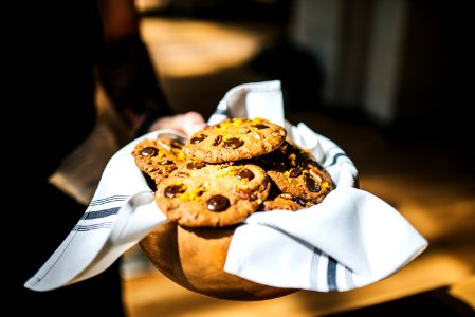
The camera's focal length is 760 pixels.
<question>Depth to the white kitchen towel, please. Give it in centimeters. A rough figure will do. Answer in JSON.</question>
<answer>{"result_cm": 62}</answer>
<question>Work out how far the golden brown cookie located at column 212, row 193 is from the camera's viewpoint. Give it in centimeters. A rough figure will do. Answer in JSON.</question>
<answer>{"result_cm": 66}</answer>
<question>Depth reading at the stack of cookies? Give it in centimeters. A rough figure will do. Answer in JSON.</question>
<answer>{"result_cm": 68}</answer>
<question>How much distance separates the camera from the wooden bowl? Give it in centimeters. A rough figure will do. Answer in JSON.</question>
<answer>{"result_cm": 62}</answer>
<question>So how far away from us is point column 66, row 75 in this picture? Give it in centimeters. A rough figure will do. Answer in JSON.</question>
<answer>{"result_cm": 91}</answer>
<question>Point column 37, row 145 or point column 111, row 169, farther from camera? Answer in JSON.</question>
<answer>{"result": "point column 37, row 145"}</answer>
